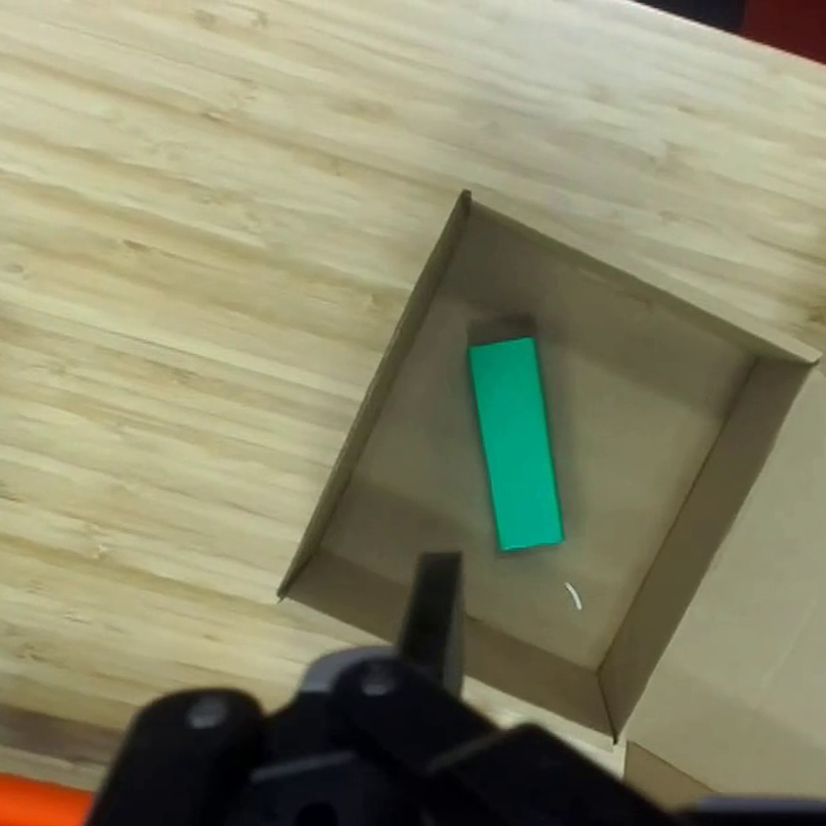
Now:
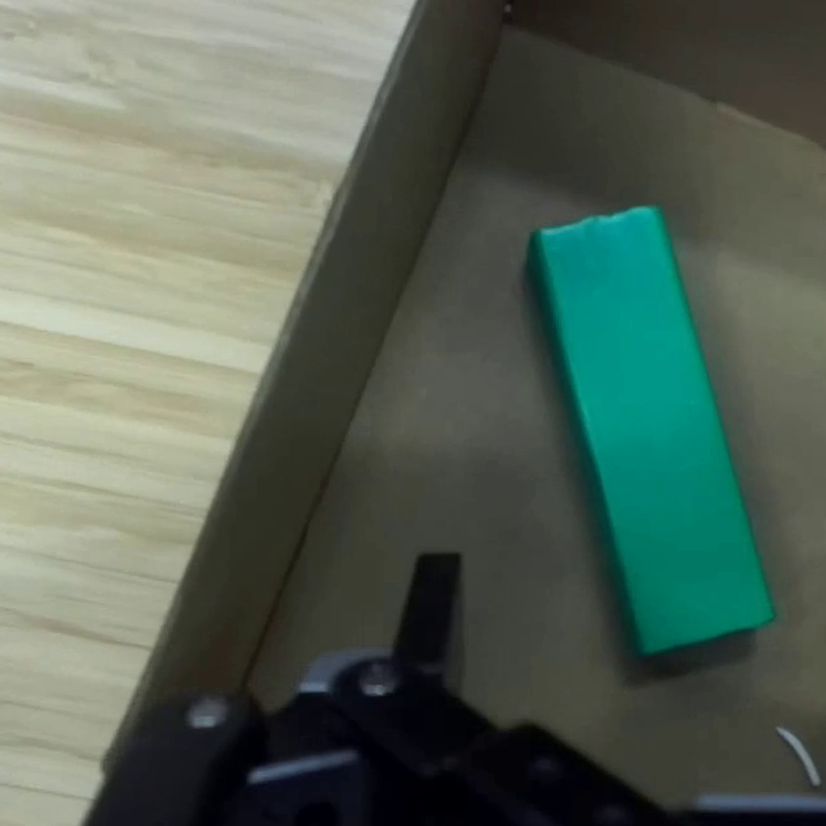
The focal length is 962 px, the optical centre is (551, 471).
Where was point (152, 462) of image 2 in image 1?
[279, 433]
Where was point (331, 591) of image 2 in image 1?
[361, 502]
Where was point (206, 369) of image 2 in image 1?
[304, 388]
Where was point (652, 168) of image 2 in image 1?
[538, 301]
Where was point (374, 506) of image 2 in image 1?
[383, 464]
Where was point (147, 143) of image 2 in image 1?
[278, 270]
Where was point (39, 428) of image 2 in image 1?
[226, 412]
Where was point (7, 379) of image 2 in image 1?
[210, 387]
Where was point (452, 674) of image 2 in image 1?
on the gripper
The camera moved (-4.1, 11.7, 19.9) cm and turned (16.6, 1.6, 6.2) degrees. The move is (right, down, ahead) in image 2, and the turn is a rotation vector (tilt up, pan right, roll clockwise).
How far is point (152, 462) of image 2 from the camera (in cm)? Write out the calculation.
Same point in image 1: (279, 433)
Lens distortion: small
Corrected for the turn = (279, 433) rotated by (-16.6, -1.6, -6.2) degrees = (252, 750)
Shift in y = 750 - 462 = 288 px
Pixels from centre = 750 - 471 = 279 px
Depth = (focal length · move down - pixels from centre · move ahead) / shift = (962 · 11.7 - 279 · 19.9) / 288 = (11255.4 - 5552.1) / 288 = 5703.3 / 288 = 19.8 cm
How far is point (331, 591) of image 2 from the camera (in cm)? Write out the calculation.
Same point in image 1: (361, 502)
Lens distortion: small
Corrected for the turn = (361, 502) rotated by (-16.6, -1.6, -6.2) degrees = (342, 816)
Shift in y = 816 - 591 = 225 px
Pixels from centre = 816 - 471 = 345 px
Depth = (focal length · move down - pixels from centre · move ahead) / shift = (962 · 11.7 - 345 · 19.9) / 225 = (11255.4 - 6865.5) / 225 = 4389.9 / 225 = 19.5 cm
